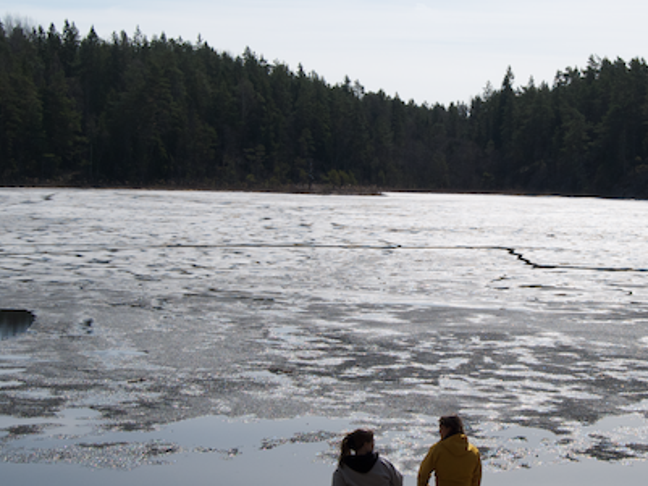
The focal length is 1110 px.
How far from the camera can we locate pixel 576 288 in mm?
28507

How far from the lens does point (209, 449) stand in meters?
13.1

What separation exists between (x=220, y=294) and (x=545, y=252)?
1851 cm

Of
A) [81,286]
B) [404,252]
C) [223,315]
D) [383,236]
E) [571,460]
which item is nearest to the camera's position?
[571,460]

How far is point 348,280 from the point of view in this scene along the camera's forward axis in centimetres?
2974

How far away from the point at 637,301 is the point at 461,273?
7.25 m

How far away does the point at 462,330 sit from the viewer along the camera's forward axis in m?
21.2

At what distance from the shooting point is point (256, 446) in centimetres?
1323

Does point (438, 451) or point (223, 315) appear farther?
point (223, 315)

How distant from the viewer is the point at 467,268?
33.8 meters

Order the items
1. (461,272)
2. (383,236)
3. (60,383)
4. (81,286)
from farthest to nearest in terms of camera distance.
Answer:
(383,236) → (461,272) → (81,286) → (60,383)

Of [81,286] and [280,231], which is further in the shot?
[280,231]

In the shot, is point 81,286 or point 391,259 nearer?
point 81,286

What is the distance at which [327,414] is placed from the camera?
1438cm

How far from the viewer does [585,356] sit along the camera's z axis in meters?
18.4

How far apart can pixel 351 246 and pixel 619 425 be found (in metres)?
28.3

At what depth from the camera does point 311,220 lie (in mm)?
58817

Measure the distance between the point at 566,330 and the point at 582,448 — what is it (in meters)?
9.02

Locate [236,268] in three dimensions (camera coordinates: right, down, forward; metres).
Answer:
(-2.40, 0.73, 32.21)

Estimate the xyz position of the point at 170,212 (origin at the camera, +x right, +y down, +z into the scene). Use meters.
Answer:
(-8.47, -1.74, 64.42)

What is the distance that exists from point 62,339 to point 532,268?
17695 millimetres

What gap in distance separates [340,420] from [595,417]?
3.25 metres

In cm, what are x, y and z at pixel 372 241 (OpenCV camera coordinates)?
(198, -7, 4440)
